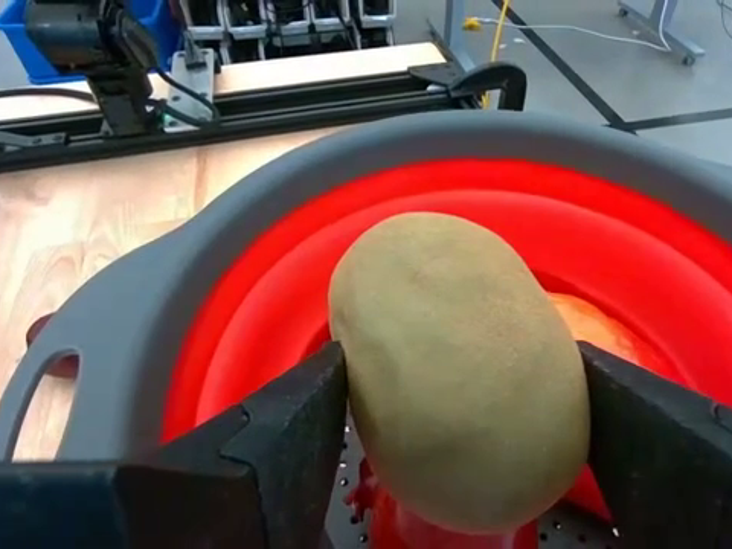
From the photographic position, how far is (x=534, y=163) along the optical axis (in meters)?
0.180

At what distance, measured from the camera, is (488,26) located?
2709 millimetres

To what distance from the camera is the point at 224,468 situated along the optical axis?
57 millimetres

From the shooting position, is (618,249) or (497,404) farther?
(618,249)

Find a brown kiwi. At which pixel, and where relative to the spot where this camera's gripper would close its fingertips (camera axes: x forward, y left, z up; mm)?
(459, 388), offset (-26, 4, 0)

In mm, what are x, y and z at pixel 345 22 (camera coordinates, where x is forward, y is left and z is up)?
(2060, 80, 1053)

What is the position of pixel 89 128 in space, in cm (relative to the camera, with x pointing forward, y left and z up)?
(56.7, 30.4, 16.1)

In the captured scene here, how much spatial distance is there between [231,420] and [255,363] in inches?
3.23

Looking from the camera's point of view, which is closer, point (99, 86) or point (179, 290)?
point (179, 290)

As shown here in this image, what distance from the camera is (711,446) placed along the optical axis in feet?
0.188

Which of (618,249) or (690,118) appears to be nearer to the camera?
(618,249)

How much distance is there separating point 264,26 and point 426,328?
219.4 cm

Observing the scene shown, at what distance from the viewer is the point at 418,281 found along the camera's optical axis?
0.094 m

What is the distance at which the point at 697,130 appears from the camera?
2.035 metres

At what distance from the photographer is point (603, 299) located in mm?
162

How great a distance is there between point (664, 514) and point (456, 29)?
108.64 inches

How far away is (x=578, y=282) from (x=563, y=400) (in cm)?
9.5

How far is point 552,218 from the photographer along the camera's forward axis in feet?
0.580

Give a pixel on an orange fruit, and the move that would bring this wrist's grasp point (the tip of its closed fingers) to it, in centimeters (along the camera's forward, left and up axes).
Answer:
[598, 330], offset (4.1, -5.4, 0.1)
